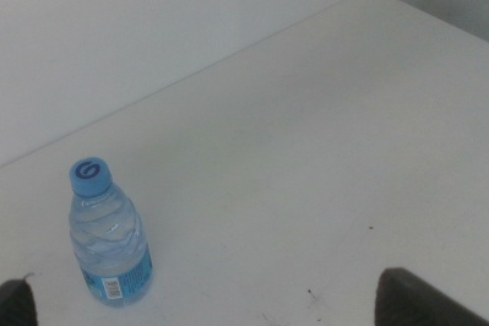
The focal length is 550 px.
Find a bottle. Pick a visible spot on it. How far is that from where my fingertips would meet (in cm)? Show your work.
Where the fingertips would meet: at (207, 316), depth ~ 11.9 cm
Bottle: at (106, 224), depth ~ 46.2 cm
Ahead = object depth - fingertip depth = 46.2 - 11.9 = 34.3 cm
Right of the fingertips ~ -7.3 cm
Down from the fingertips ~ 1.3 cm
Distance = sqrt(ahead**2 + right**2 + down**2) = sqrt(34.3**2 + (-7.3)**2 + 1.3**2) = 35.1 cm
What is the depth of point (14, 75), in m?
0.63
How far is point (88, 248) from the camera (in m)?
0.47
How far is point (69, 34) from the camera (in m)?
0.64
